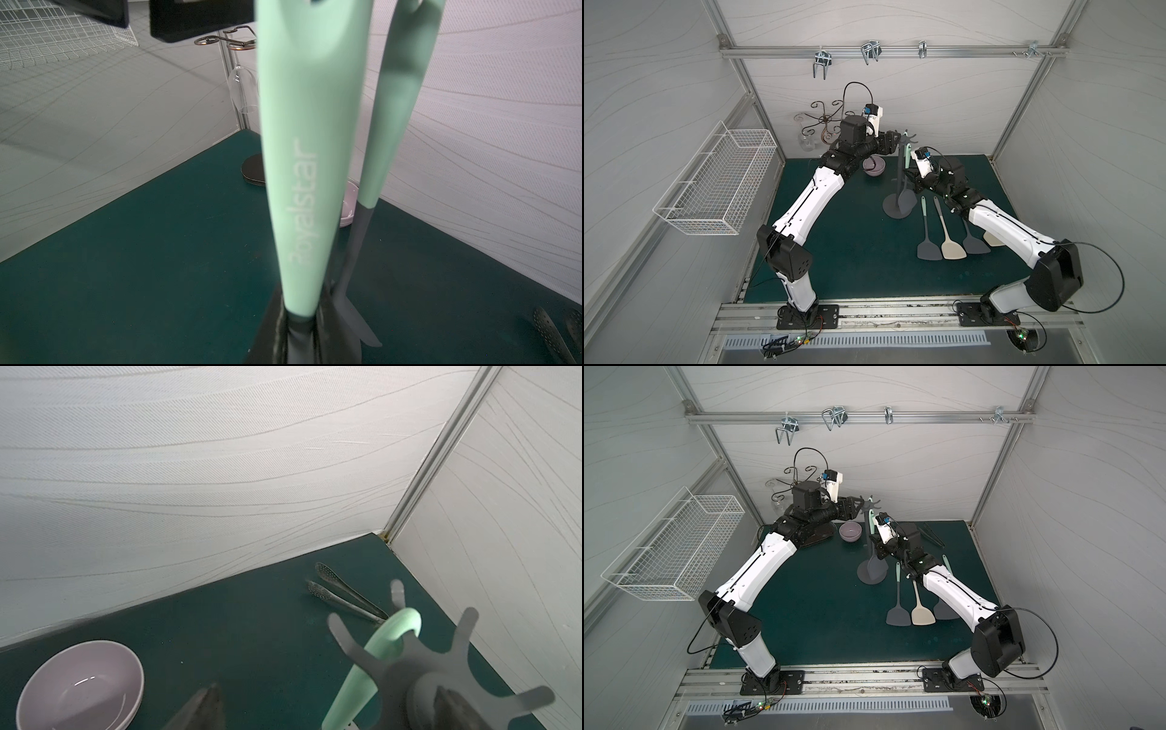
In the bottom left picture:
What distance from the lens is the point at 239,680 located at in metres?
0.497

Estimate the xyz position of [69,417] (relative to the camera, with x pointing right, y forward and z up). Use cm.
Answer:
(-20.2, 31.4, 11.4)

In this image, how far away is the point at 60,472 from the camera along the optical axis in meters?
0.348

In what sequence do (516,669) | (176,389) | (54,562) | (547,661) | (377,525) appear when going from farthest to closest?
(377,525) > (516,669) > (547,661) > (54,562) > (176,389)

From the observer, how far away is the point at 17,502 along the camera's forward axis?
0.351 m

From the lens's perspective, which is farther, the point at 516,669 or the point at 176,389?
the point at 516,669

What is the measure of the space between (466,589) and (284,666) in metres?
0.450

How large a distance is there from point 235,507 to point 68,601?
0.822ft

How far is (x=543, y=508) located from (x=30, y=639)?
2.726 feet

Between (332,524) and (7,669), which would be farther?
(332,524)

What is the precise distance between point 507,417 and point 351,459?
31.1 centimetres

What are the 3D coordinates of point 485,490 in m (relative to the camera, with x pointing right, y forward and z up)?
(0.403, 0.609, 0.112)

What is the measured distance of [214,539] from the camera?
1.755ft

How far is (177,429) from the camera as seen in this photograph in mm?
371

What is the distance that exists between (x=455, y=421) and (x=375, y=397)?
24.8 centimetres

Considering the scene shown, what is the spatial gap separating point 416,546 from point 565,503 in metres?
0.332

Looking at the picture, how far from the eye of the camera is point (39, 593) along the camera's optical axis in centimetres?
44.4

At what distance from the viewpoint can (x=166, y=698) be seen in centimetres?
46.2

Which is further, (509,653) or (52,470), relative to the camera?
(509,653)

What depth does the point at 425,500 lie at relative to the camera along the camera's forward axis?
0.734 m

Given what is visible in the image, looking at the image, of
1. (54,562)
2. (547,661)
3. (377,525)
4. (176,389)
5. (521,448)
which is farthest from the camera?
(377,525)

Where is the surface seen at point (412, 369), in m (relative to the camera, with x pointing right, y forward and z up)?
(0.193, 0.469, 0.264)

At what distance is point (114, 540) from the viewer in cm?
44.1
